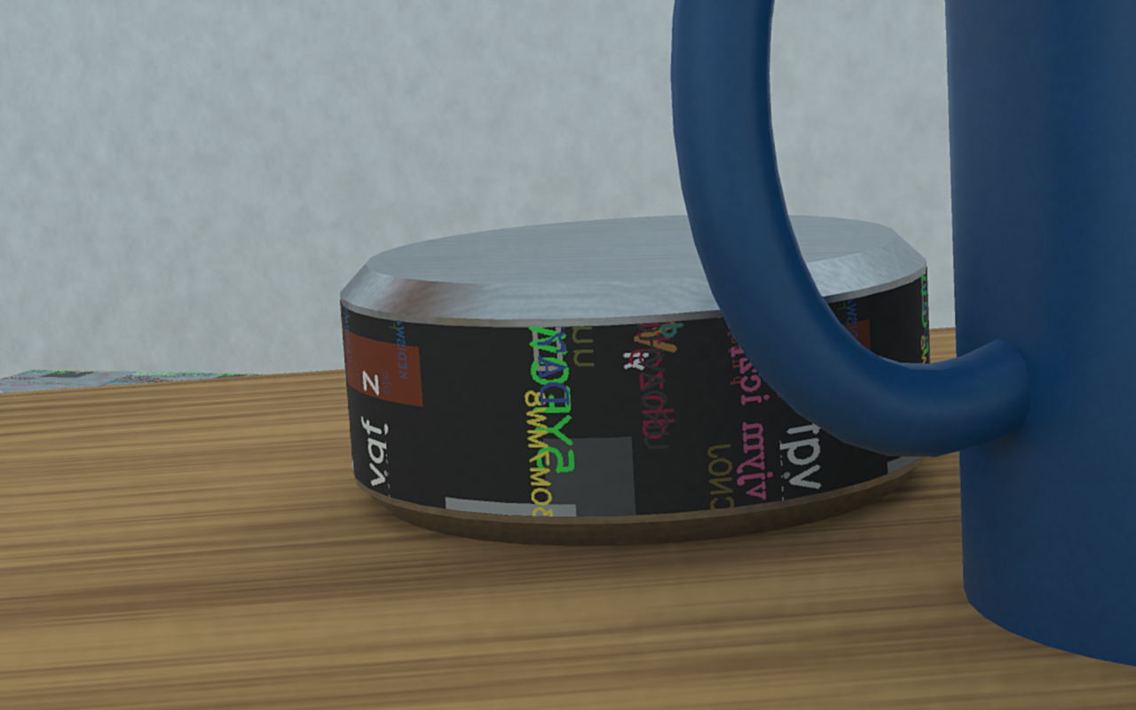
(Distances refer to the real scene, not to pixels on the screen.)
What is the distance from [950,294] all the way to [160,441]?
3368 mm

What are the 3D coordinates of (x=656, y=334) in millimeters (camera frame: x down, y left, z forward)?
(-3, -11, 287)

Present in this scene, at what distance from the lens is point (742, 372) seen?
28.9 centimetres

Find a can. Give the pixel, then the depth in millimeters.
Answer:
[605,384], 288 millimeters

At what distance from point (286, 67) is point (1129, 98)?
4.386 metres

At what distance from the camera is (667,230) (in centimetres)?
34.4

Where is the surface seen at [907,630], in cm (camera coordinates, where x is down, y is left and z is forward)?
(3.1, -3.8, 25.1)

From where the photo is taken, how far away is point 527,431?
29.2 centimetres

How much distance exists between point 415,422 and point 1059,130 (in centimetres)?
10.6

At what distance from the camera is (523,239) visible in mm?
344

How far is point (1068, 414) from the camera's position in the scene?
23.5cm

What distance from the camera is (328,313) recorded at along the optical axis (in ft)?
14.995

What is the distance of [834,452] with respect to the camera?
0.297 metres

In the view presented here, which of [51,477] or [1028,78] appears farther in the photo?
[51,477]

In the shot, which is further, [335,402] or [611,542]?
[335,402]

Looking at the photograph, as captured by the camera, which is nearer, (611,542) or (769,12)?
(769,12)

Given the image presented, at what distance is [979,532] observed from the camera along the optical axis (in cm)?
25.3

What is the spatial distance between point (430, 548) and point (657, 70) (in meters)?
3.708
